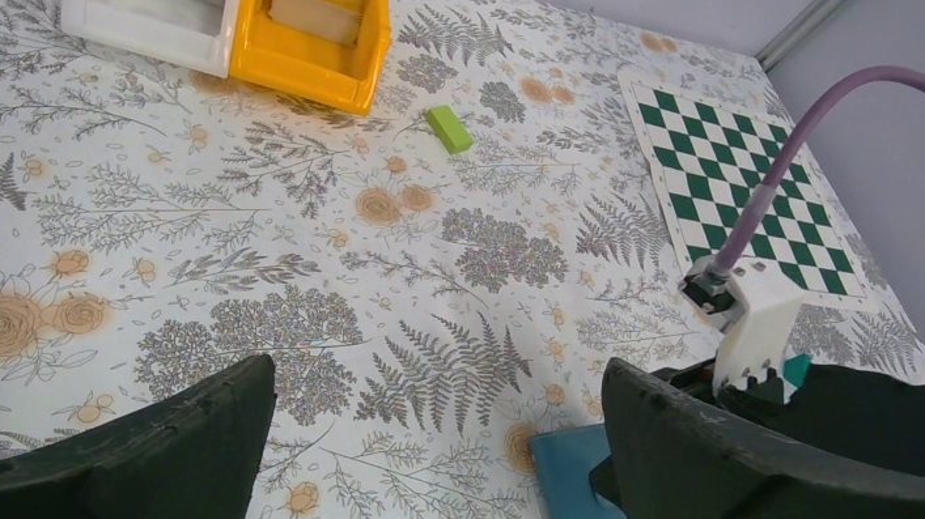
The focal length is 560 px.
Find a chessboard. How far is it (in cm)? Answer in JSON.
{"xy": [711, 147], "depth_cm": 75.1}
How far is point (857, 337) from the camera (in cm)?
67.6
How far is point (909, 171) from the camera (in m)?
0.769
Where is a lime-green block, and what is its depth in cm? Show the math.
Position in the image: (449, 128)
Endpoints: (433, 108), (465, 151)
Span in pixels = sqrt((465 - 433)**2 + (151 - 108)**2) = 54 px
Real span ~ 5.5 cm
Depth = focal length * real span / span in pixels = 560 * 5.5 / 54 = 57.0 cm
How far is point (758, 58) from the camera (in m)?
0.949
